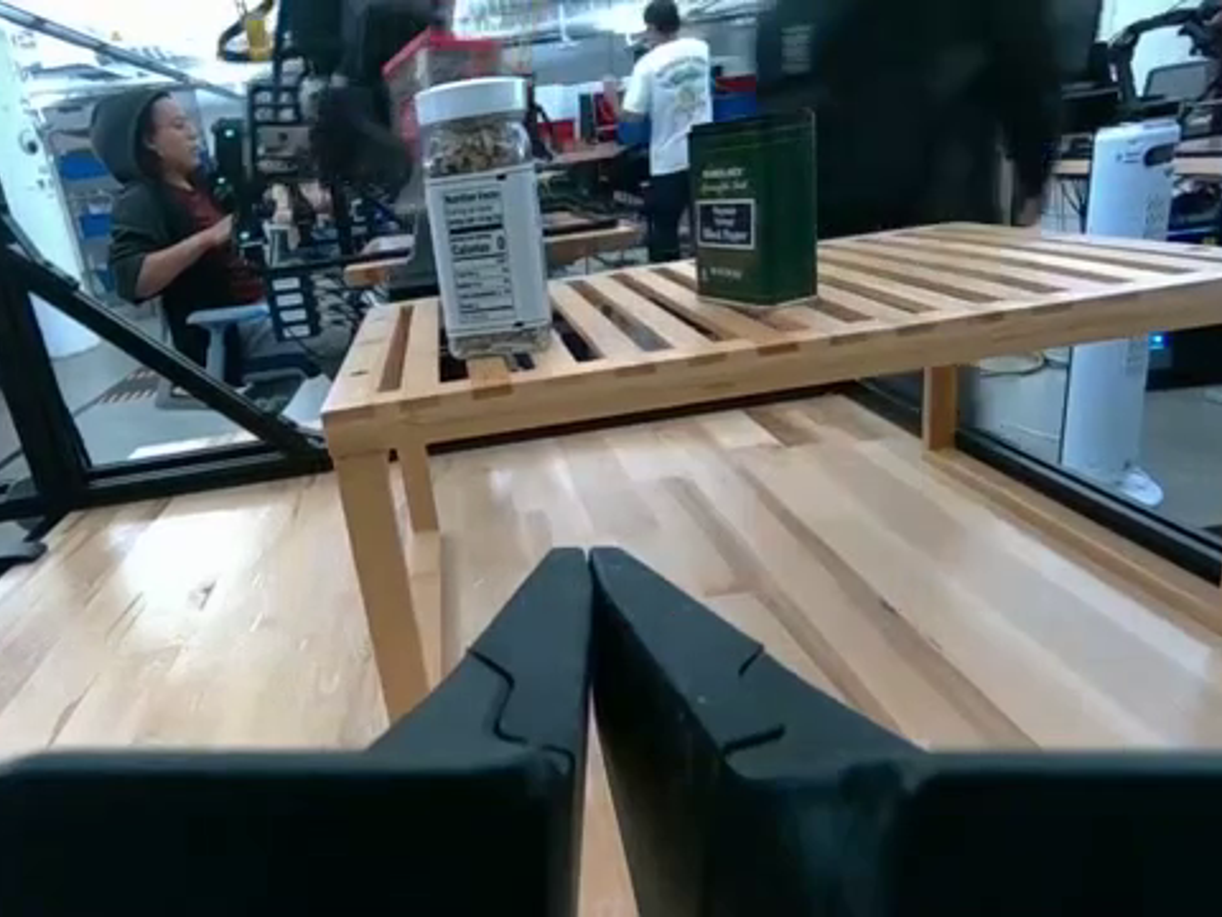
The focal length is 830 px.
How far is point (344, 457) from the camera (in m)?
0.335
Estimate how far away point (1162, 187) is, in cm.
180.0
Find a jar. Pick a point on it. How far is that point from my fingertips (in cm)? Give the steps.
Where the fingertips would meet: at (591, 599), depth ≈ 10.9 cm
Jar: at (469, 113), depth ≈ 33.4 cm
Forward = object depth - fingertip depth = 33.4 - 10.9 = 22.5 cm
Right of the fingertips ≈ -2.7 cm
Down from the fingertips ≈ -15.7 cm
Total distance = √(forward² + right² + down²) = √(22.5² + (-2.7)² + (-15.7)²) = 27.6 cm
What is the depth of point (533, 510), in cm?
61.3
